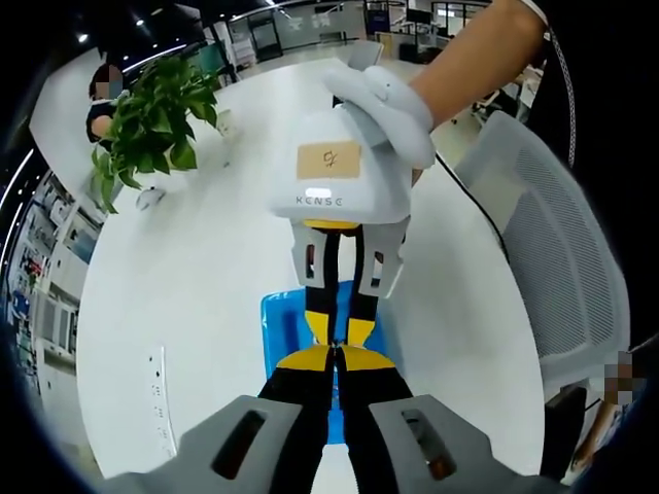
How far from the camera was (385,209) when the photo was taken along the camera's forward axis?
8.3 centimetres

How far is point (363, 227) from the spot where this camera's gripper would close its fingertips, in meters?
0.082

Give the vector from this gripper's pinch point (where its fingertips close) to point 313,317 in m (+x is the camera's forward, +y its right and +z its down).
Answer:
(0.058, -0.021, -0.001)

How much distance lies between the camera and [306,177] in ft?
0.267

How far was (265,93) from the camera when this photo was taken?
765mm

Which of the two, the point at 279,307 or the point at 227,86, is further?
the point at 227,86

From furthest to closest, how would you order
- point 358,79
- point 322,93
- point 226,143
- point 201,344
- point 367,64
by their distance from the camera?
point 367,64, point 322,93, point 226,143, point 201,344, point 358,79

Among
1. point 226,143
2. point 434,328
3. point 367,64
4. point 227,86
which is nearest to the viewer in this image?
point 434,328

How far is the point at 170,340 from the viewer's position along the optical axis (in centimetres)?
26.0

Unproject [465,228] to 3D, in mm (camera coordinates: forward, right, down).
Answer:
(298, 207, -30)

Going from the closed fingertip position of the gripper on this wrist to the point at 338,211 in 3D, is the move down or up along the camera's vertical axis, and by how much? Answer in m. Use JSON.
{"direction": "up", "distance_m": 0.073}

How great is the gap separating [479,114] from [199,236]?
103.57 inches

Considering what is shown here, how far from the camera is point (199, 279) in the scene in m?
0.313

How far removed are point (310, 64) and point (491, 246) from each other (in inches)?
57.26

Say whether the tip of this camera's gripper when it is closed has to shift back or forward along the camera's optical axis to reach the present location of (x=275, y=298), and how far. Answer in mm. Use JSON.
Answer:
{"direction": "forward", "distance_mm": 113}

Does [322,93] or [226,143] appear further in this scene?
[322,93]

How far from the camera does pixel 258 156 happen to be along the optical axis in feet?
1.519

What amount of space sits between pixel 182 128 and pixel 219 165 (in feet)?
0.538

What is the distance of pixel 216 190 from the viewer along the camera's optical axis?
1.388ft

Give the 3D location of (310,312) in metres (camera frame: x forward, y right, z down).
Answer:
(0.174, -0.020, 0.053)

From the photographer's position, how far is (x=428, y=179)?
35.8cm

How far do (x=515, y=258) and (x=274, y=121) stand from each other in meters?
0.692

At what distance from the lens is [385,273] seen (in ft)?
0.503

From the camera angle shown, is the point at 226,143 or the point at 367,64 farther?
the point at 367,64

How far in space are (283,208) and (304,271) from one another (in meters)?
0.087

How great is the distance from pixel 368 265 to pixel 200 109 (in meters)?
0.457

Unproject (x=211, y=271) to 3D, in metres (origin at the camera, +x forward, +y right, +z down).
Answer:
(0.318, -0.203, 0.038)
